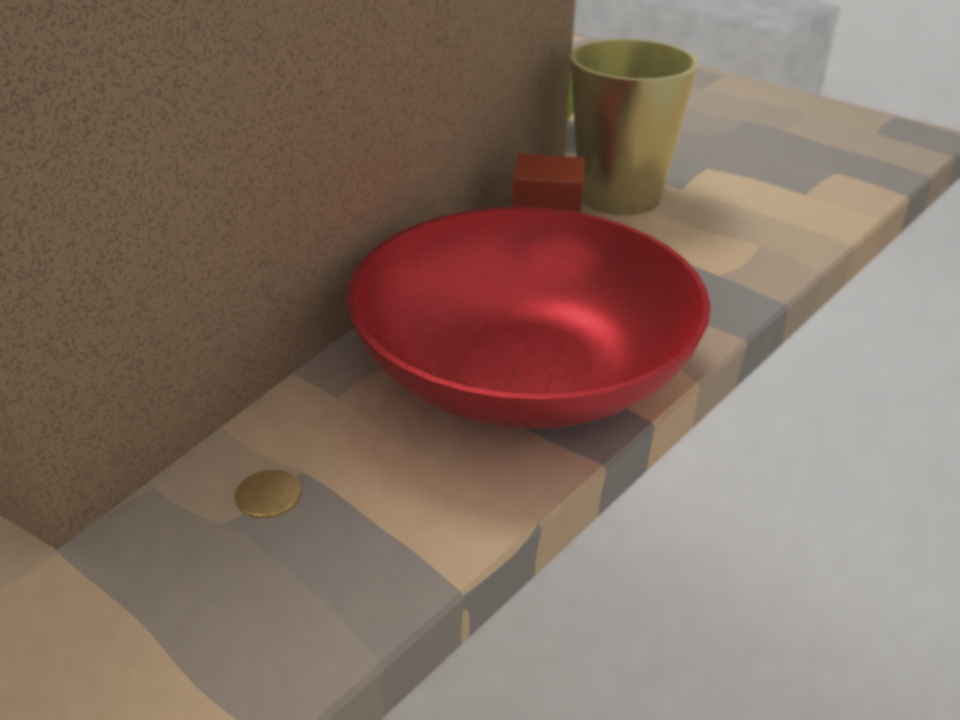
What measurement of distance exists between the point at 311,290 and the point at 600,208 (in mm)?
216

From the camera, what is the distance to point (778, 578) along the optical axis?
1.441 metres

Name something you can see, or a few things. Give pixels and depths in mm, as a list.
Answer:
- coin (268, 494): 376 mm

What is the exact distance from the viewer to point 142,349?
14.11 inches

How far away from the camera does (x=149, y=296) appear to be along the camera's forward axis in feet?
1.158

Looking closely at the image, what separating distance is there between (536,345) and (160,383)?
17.5cm

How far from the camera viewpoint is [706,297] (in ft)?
1.382

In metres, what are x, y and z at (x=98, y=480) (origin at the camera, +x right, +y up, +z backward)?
(-0.144, -0.045, -0.361)

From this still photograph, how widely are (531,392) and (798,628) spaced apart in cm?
109.6

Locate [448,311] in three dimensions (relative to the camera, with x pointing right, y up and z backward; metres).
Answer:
(-0.016, 0.024, -0.474)

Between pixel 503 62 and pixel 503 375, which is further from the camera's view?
pixel 503 62

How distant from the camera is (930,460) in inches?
65.49

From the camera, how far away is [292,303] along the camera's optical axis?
1.403ft

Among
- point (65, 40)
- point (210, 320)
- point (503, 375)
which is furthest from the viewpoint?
point (503, 375)

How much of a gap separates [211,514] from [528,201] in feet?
0.809

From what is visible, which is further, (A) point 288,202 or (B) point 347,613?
(A) point 288,202

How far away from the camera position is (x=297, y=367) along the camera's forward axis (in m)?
0.446

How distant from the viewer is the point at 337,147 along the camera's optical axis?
0.419 meters
